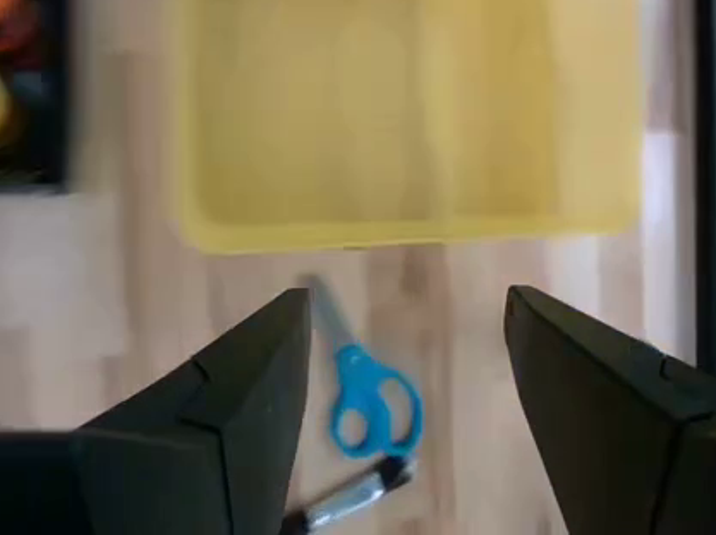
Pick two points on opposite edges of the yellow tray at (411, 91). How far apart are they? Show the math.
True size ~ 26.3 cm
Edges: (177, 84), (641, 84)
Size in the image = 641 - 177 = 464 px
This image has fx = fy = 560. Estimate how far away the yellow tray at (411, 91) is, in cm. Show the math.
Distance = focal length * true size / size in the image = 560 * 26.3 / 464 = 31.7 cm
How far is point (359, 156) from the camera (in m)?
0.330
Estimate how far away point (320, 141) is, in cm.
32.1
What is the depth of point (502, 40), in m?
0.363
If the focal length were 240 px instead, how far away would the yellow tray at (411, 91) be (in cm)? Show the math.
Distance = focal length * true size / size in the image = 240 * 26.3 / 464 = 13.6 cm
